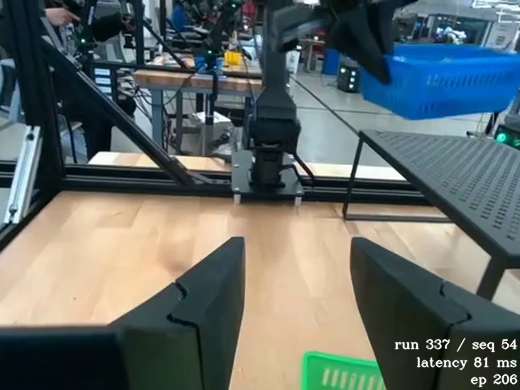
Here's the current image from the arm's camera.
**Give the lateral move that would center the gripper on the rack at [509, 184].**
Right 25.2 centimetres

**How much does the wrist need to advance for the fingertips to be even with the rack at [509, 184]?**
26.6 centimetres

